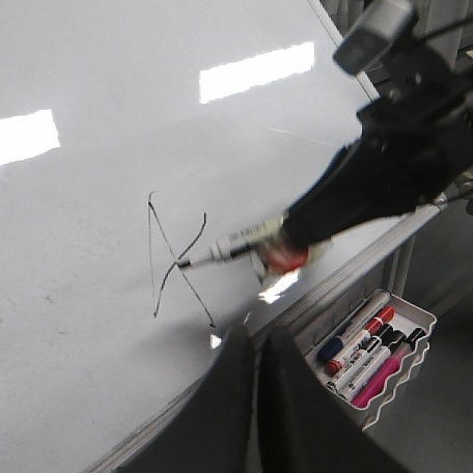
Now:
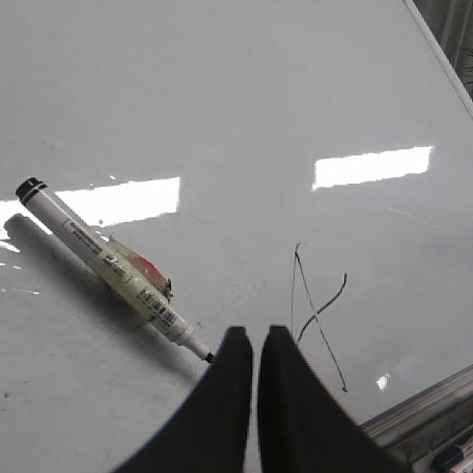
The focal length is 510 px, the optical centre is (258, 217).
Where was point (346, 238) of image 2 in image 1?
[202, 176]
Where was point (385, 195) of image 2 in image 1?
[238, 124]
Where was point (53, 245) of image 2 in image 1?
out of view
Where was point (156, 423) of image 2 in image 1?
[15, 407]
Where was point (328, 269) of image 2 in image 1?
[185, 212]
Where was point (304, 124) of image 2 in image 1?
[142, 60]
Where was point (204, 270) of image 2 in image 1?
[47, 241]
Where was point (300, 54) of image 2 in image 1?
out of view
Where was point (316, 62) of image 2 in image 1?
out of view
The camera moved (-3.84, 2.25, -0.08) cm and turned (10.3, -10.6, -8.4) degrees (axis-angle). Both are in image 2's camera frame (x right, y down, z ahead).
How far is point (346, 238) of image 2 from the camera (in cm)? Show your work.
Same point in image 1: (202, 176)
Lens distortion: small
With the camera's turn undone = (202, 176) rotated by (-10.3, 10.6, 8.4) degrees = (296, 267)
Parallax in x = 296 - 346 = -50 px
Pixels from centre = 296 - 258 = 38 px
Depth = (focal length · move right - pixels from centre · move ahead) / parallax = (510 · (-3.84) - 38 · (-0.08)) / (-50) = (-1958.4 - (-3.04)) / (-50) = -1955.36 / (-50) = 39.1 cm
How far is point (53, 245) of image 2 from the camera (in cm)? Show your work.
Same point in image 1: out of view, so can't triangulate
Estimated depth ≈ 27.5 cm
